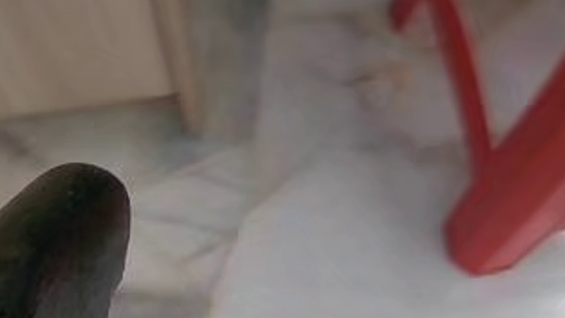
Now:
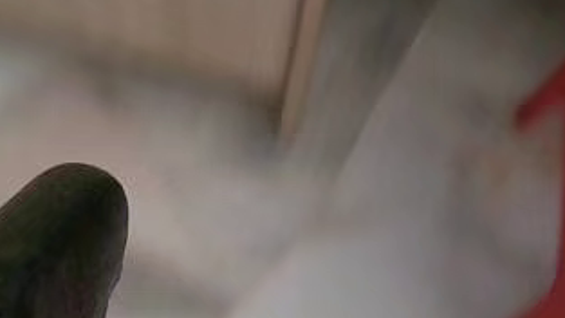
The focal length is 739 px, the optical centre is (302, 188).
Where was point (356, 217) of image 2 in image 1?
[285, 173]
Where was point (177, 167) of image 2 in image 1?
hidden
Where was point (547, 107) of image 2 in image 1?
[416, 4]
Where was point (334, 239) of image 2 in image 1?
[274, 200]
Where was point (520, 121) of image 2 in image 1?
[397, 24]
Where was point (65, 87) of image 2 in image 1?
out of view
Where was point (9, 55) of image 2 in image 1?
out of view
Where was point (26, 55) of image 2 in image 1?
out of view
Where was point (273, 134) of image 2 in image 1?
[183, 127]
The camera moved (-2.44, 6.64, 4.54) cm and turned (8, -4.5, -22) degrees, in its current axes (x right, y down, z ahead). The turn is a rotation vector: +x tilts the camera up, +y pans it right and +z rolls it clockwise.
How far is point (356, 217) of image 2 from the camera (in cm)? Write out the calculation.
Match in image 1: (285, 173)
Lens distortion: small
Without the rotation = (285, 173) rotated by (-8, 4.5, 22) degrees = (329, 280)
Disparity in y = 280 - 217 = 63 px
Pixels from centre = 280 - 188 = 92 px
Depth = (focal length * move down - pixels from centre * move ahead) / disparity = (739 * 6.64 - 92 * 4.54) / 63 = (4906.96 - 417.68) / 63 = 4489.28 / 63 = 71.3 cm
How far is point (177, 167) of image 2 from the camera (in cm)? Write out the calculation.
Match in image 1: hidden, so can't triangulate
Depth ≈ 71.4 cm
